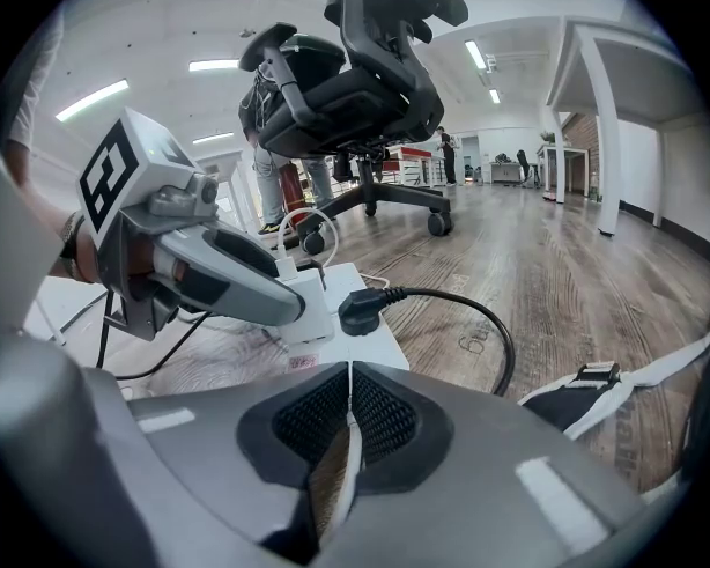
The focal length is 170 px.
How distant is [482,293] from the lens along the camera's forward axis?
0.199 m

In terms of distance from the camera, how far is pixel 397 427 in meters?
0.065

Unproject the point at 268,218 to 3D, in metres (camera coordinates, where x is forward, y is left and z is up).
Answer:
(0.905, 0.500, 0.380)

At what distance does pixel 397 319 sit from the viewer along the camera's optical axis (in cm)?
19.4

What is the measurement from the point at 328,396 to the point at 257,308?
6.6 centimetres

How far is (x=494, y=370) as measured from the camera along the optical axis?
11.3 centimetres

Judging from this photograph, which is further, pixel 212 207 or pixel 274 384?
pixel 212 207

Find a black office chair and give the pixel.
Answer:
(354, 89)

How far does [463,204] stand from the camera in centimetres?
87.3

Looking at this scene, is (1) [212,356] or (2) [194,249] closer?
(2) [194,249]

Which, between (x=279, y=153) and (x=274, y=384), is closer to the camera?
(x=274, y=384)

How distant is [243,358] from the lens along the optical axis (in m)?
0.175

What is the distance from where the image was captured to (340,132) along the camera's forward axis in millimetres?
426

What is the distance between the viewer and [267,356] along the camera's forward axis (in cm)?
17.3

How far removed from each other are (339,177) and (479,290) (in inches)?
26.26

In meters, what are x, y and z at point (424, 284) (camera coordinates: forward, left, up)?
(0.248, -0.104, 0.000)

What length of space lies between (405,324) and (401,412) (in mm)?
126

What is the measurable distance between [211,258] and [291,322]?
66 millimetres
